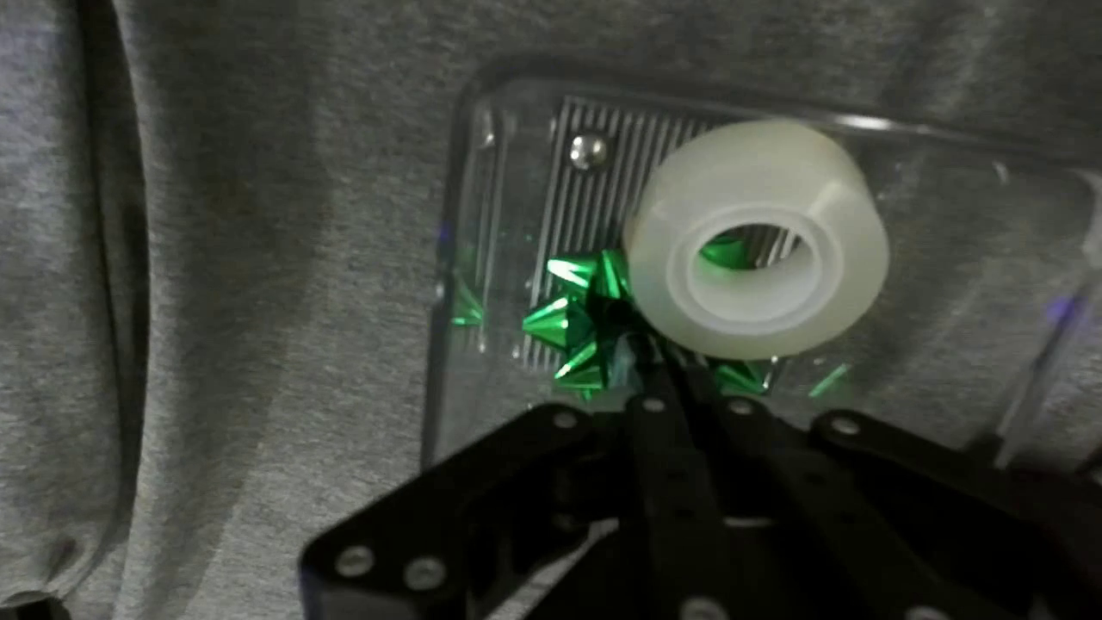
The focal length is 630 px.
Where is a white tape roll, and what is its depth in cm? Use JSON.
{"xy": [763, 173], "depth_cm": 13.5}
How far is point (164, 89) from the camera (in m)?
0.146
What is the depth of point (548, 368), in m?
0.199
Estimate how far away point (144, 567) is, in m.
0.221
